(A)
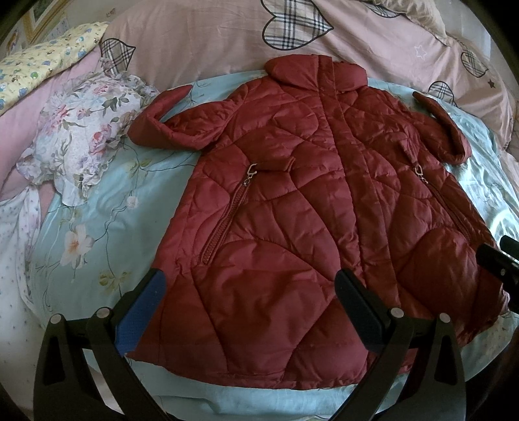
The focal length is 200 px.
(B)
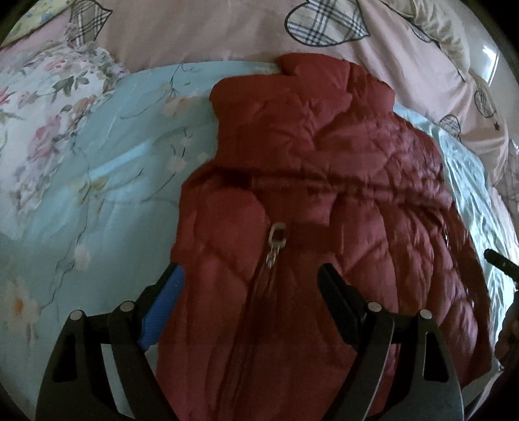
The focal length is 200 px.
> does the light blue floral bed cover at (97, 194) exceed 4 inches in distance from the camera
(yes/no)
yes
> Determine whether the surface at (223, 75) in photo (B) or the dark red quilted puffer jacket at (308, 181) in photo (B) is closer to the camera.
the dark red quilted puffer jacket at (308, 181) in photo (B)
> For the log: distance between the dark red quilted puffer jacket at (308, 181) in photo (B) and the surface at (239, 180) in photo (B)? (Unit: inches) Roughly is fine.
3 inches
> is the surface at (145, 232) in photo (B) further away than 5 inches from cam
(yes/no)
yes
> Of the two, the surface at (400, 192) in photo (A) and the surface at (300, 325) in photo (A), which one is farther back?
the surface at (400, 192) in photo (A)
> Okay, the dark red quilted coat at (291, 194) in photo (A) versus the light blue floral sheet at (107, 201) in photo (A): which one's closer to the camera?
the dark red quilted coat
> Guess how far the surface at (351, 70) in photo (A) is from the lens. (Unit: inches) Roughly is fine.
14 inches
